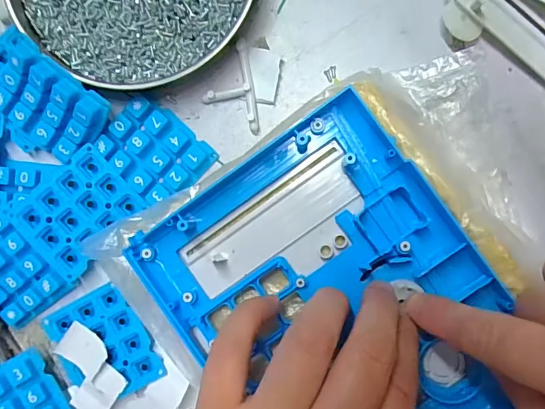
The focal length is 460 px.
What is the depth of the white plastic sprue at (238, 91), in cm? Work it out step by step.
Endpoints: (240, 38), (254, 135)
Real size ≈ 5.5 cm
Apparent size = √((254 − 240)² + (135 − 38)²) = 98 px
Distance from the camera = focal length × real size / apparent size = 460 × 5.5 / 98 = 25.8 cm
